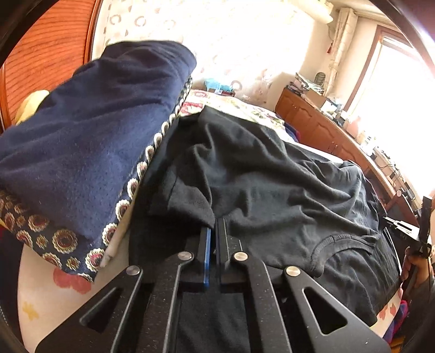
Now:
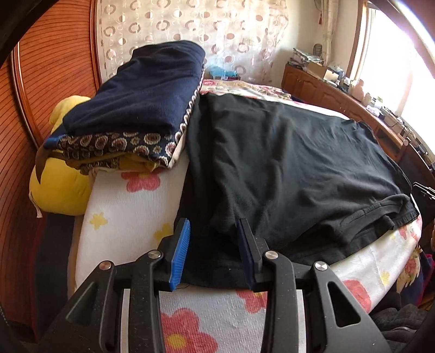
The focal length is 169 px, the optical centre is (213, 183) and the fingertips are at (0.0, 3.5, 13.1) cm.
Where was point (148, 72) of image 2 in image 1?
[103, 85]
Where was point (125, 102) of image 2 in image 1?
[39, 152]
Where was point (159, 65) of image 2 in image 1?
[118, 74]
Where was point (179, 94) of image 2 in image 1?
[118, 147]
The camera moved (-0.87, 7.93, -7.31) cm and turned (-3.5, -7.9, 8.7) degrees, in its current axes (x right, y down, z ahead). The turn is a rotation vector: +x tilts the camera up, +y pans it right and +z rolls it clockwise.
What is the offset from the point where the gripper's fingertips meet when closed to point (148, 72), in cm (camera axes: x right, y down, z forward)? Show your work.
In image 1: (103, 85)
Lens distortion: too large to triangulate
Estimated depth ≈ 19.8 cm
Right of the camera ≈ -9.7 cm
Down from the camera ≈ -16.6 cm
Offset = (right, down, depth) − fingertips = (-9.7, -16.6, 19.8) − (0.0, 3.5, 13.1) = (-9.7, -20.1, 6.7) cm
Between the fingers? no
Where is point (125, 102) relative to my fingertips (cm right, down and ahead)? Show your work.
In image 1: (39, 152)
Lens distortion: too large to triangulate
Estimated depth ≈ 14.8 cm
Right of the camera ≈ -9.5 cm
Down from the camera ≈ -8.6 cm
Offset = (right, down, depth) − fingertips = (-9.5, -8.6, 14.8) − (0.0, 3.5, 13.1) = (-9.5, -12.1, 1.7) cm
Between the fingers? no
